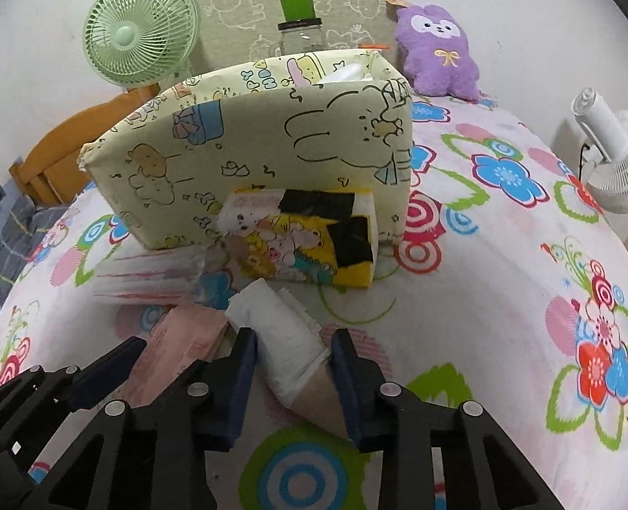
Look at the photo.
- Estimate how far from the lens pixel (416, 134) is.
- About 27.1 cm
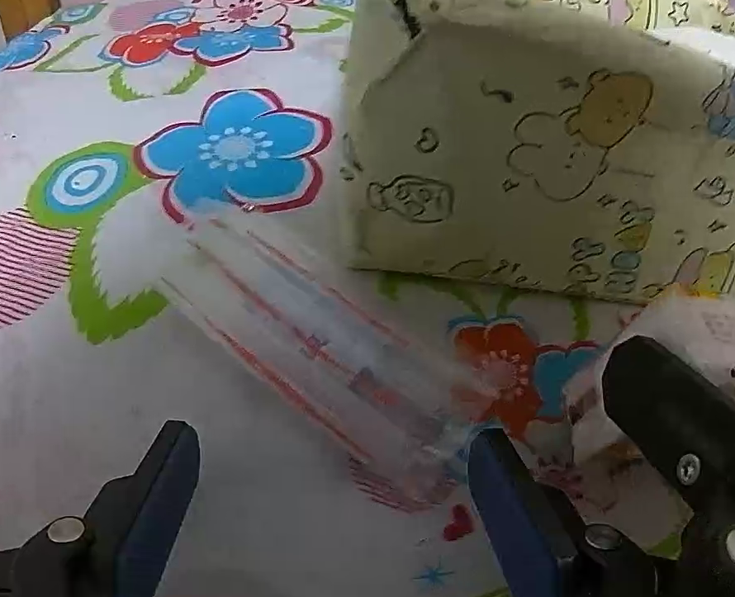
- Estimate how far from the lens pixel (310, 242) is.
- About 17.8 cm
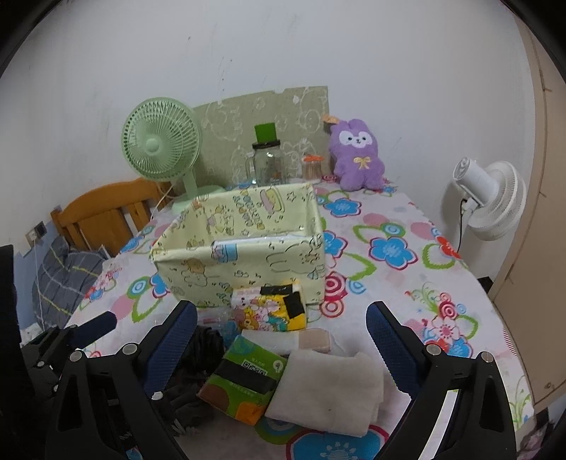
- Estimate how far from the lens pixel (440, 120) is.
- About 50.6 cm
